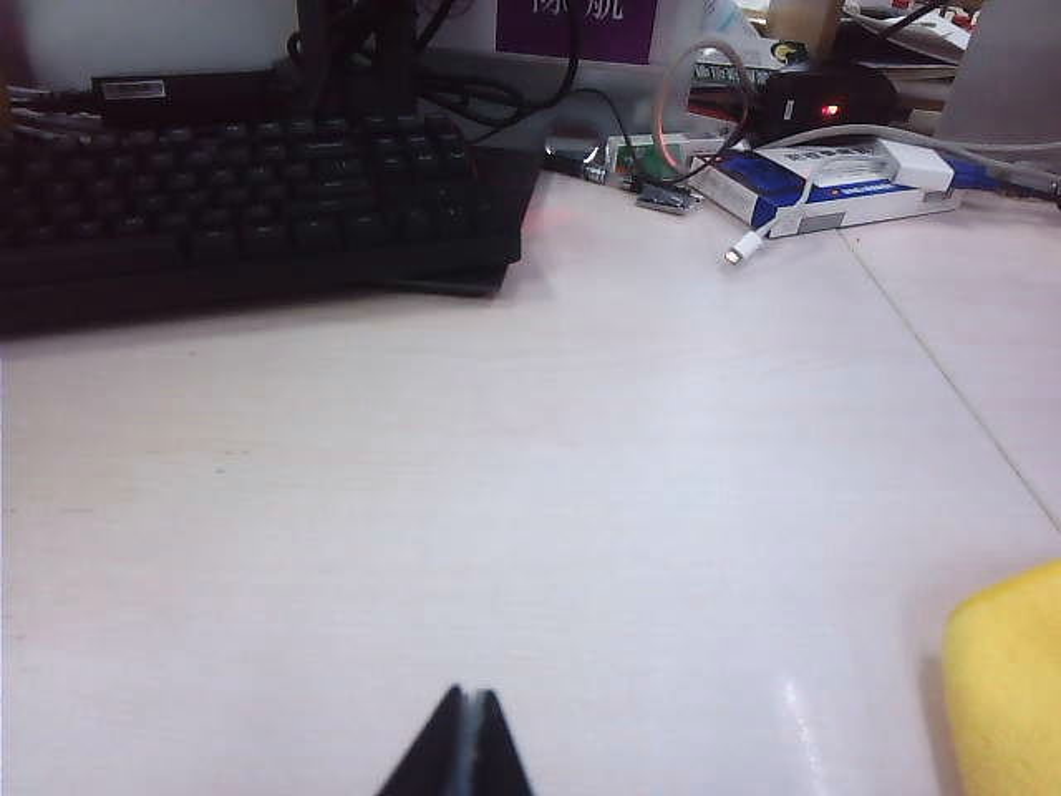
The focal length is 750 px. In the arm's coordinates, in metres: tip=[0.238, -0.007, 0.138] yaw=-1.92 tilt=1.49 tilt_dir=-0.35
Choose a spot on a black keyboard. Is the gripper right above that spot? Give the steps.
Black keyboard: pixel (123, 223)
Spot straight below the gripper: below the picture
Gap right in the picture ≈ -0.194 m
Gap up in the picture ≈ 0.287 m
Picture right, in the arm's axes = (cos(yaw), sin(yaw)) = (cos(-1.92), sin(-1.92)) = (-0.342, -0.940)
Picture up, in the arm's axes = (-sin(yaw), cos(yaw)) = (0.940, -0.342)
Move = gap right × picture right + gap up × picture up = -0.194 × (-0.342, -0.940) + 0.287 × (0.940, -0.342) = (0.336, 0.084) m
Target = tip + move = (0.238, -0.007) + (0.336, 0.084) = (0.574, 0.077) m
Distance to move = √(0.336² + 0.084²) = 0.346 m
Lined up (within 0.02 m)? 0.346 ≥ 0.02, so no
